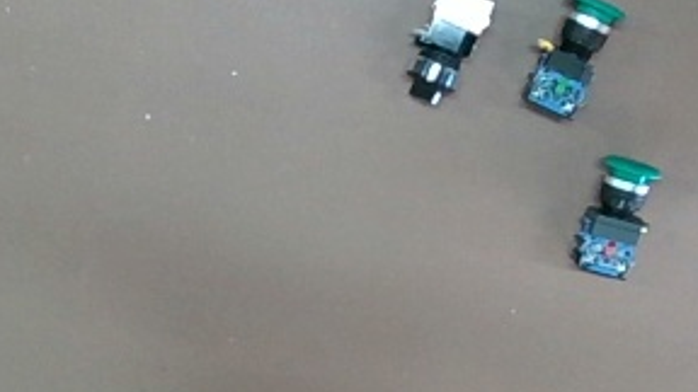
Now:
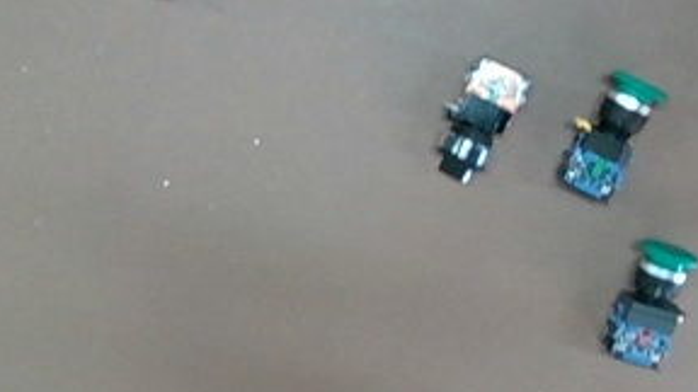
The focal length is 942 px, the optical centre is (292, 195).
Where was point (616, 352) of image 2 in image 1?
[584, 264]
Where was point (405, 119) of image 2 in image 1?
[376, 46]
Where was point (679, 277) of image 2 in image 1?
[642, 189]
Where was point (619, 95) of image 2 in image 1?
[579, 16]
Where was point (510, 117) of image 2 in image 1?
[476, 40]
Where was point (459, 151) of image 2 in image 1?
[428, 74]
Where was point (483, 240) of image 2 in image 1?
[454, 162]
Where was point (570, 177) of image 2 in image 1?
[535, 96]
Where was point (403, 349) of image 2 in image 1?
[381, 270]
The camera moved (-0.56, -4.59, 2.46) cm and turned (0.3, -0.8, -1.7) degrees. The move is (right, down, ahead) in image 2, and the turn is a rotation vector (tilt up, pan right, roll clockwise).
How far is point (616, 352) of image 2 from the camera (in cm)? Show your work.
Match in image 1: (584, 264)
Lens distortion: small
Corrected for the turn = (584, 264) rotated by (-0.3, 0.8, 1.7) degrees = (596, 278)
Shift in y = 278 − 352 = -74 px
Pixels from centre = 278 − 195 = 83 px
Depth = (focal length × move down − pixels from centre × move ahead) / shift = (942 × (-4.59) − 83 × 2.46) / (-74) = (-4323.78 − 204.18) / (-74) = -4527.96 / (-74) = 61.2 cm
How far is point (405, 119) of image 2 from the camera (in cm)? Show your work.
Match in image 1: (376, 46)
Lens distortion: small
Corrected for the turn = (376, 46) rotated by (-0.3, 0.8, 1.7) degrees = (394, 54)
Shift in y = 54 − 119 = -65 px
Pixels from centre = 54 − 195 = -141 px
Depth = (focal length × move down − pixels from centre × move ahead) / shift = (942 × (-4.59) − (-141) × 2.46) / (-65) = (-4323.78 − (-346.86)) / (-65) = -3976.92 / (-65) = 61.2 cm
